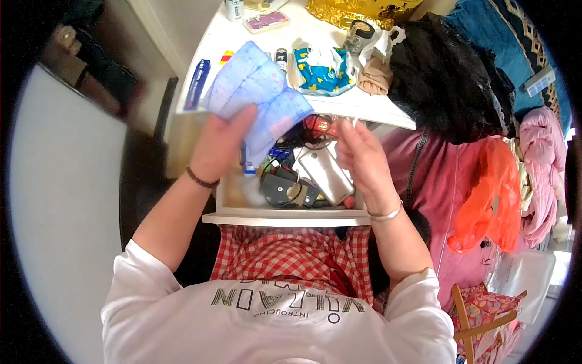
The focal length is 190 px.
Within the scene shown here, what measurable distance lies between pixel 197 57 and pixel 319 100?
25.2 cm

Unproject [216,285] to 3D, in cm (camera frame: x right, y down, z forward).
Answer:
(-11.6, 15.2, 23.2)

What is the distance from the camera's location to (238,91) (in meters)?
0.203

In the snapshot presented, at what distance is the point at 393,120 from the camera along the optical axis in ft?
1.019

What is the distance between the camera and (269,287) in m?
0.244

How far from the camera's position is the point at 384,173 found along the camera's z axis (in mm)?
244

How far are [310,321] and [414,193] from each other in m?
0.379

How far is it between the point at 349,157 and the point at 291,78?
161 mm

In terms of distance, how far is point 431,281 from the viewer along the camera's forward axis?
225 millimetres

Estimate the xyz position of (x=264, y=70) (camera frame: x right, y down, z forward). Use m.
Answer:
(-0.036, -0.135, 0.193)

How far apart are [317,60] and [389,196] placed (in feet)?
0.793

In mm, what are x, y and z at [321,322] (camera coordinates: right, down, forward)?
(36, 184, 195)

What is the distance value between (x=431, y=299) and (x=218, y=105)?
1.323 ft

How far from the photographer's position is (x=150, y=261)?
0.639 feet

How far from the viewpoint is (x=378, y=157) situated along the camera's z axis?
0.788ft

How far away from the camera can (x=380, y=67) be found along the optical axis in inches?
11.60

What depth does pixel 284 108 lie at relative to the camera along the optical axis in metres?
0.219

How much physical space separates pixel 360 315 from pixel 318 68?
378 millimetres
